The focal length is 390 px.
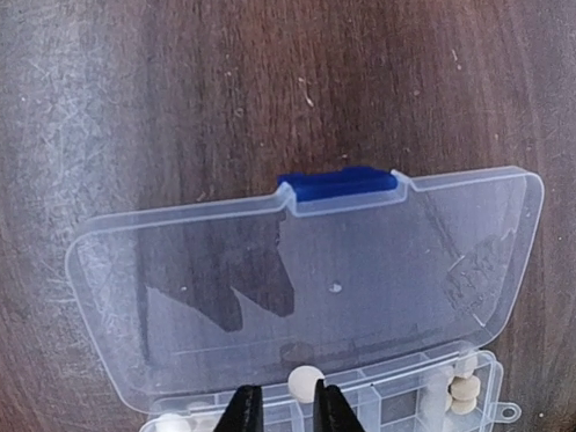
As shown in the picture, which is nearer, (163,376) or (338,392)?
(338,392)

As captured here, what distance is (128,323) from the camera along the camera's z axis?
112 mm

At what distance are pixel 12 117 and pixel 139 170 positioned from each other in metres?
0.04

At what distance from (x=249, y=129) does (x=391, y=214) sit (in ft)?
0.17

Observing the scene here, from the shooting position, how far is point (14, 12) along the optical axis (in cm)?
8.9

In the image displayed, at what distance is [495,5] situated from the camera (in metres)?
0.12

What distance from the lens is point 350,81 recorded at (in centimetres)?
11.4

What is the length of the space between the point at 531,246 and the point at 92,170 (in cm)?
16.2

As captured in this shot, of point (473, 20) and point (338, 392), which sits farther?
point (473, 20)

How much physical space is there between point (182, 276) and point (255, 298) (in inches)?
0.91

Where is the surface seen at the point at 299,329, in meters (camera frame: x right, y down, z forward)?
(0.004, 0.036, 0.123)

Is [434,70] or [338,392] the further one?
[434,70]

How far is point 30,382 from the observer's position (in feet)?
0.36

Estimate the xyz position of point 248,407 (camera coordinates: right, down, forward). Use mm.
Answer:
(-9, 44, 83)

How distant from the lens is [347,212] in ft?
0.39

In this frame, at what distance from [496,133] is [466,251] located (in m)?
0.04

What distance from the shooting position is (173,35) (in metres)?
0.10

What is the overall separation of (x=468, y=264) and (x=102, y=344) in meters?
0.13

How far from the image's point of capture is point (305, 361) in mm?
125

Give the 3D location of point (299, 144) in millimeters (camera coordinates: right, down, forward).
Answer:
(3, -21, 114)

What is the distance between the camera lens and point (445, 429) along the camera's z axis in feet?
0.46
